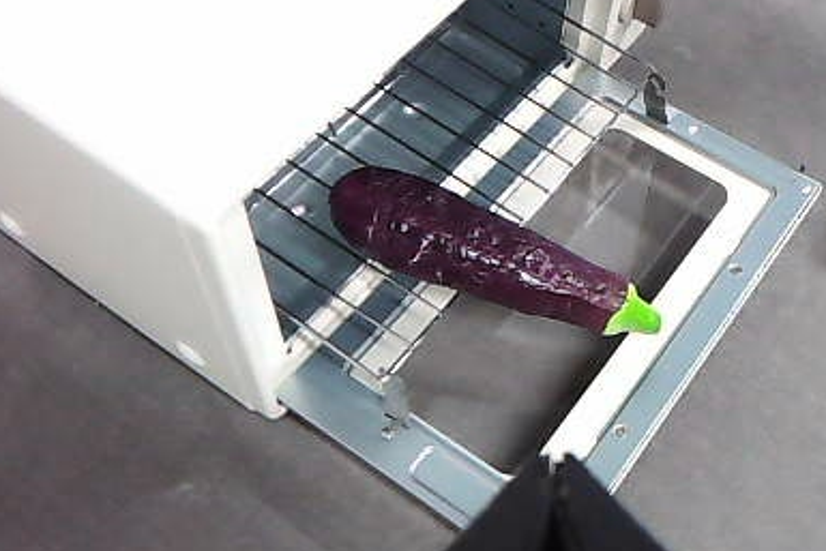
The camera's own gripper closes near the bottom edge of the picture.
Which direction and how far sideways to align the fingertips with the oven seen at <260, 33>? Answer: 11.3 centimetres to the left
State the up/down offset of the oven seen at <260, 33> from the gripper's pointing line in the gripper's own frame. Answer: 3.3 centimetres up
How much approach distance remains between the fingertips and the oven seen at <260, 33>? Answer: about 27.9 centimetres
